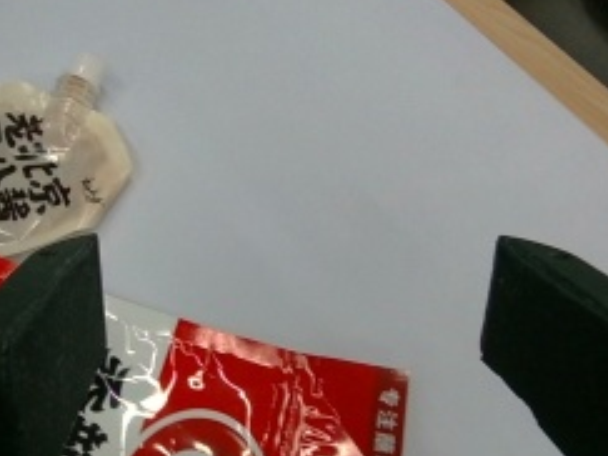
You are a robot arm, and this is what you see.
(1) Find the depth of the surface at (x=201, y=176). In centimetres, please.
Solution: Around 27.5 centimetres.
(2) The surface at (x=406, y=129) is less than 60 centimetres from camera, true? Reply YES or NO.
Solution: YES
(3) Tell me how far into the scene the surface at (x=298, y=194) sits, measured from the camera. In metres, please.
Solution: Maybe 0.288 metres.
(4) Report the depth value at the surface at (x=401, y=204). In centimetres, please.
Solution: The surface at (x=401, y=204) sits about 30.5 centimetres away.
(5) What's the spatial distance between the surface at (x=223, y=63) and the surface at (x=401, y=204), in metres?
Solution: approx 0.131 metres
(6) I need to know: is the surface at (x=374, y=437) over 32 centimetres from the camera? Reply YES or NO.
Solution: NO
